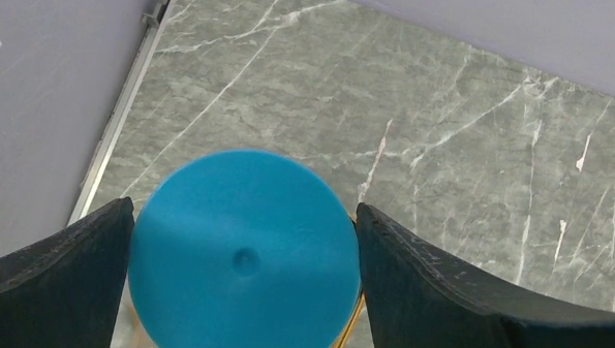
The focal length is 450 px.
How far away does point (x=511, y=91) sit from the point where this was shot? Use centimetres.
53.6 centimetres.
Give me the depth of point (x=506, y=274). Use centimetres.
51.5 centimetres.
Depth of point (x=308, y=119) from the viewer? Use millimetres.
505 millimetres.
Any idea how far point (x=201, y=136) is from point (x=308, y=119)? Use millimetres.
122 millimetres.
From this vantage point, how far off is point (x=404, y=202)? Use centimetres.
50.9 centimetres.
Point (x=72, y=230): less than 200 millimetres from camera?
Yes.
